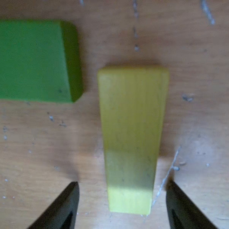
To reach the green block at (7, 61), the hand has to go left.
